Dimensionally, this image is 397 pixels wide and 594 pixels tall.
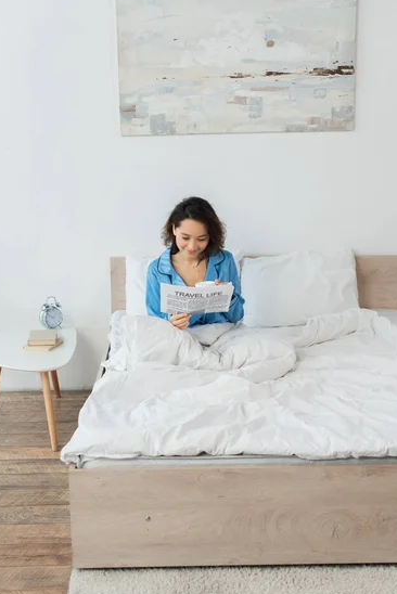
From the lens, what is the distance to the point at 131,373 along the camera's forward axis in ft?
7.79

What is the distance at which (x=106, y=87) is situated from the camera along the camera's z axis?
3.16 metres

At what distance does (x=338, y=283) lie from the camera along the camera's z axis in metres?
3.14

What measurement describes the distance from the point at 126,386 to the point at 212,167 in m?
1.28

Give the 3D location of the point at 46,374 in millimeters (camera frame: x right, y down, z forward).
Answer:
(-592, 301, 2854)

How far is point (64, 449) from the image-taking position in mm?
1963

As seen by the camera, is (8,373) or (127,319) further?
(8,373)

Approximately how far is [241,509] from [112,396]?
0.56 m

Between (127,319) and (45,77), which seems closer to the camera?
(127,319)

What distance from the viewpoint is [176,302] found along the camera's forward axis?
8.19 feet

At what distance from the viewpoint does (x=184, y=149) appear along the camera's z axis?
3.21 meters

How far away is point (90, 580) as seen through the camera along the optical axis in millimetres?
1947

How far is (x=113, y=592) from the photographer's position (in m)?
1.90

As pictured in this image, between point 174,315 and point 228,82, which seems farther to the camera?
point 228,82

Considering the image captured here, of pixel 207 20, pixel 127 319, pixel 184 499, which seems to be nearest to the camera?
pixel 184 499

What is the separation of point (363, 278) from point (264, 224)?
505 millimetres

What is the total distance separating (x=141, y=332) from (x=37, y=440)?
744 millimetres

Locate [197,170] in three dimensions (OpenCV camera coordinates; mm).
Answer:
(-2, -553, 3235)

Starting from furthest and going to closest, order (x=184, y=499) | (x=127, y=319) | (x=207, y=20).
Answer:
(x=207, y=20) > (x=127, y=319) > (x=184, y=499)

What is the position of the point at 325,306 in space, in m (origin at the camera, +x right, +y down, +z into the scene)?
(0.53, 0.04, 3.09)

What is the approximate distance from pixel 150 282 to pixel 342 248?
99 centimetres

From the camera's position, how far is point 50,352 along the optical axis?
2.92 m

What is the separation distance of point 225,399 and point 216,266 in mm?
728
